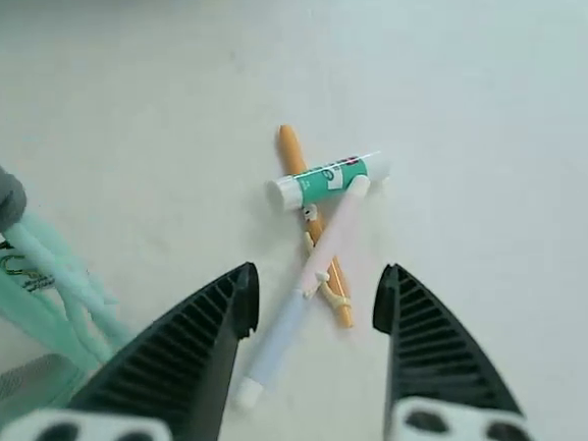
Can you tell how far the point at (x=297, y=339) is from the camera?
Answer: Its depth is about 25.5 centimetres.
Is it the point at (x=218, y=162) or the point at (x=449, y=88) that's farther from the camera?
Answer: Probably the point at (x=449, y=88).
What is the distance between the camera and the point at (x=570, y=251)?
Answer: Looks like 29.4 centimetres.
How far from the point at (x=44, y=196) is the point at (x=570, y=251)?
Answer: Close to 34.4 centimetres.
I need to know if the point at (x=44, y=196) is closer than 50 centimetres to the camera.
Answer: yes
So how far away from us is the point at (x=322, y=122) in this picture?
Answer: 35.1 centimetres from the camera.
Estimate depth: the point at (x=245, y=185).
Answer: Approximately 31.5 centimetres.
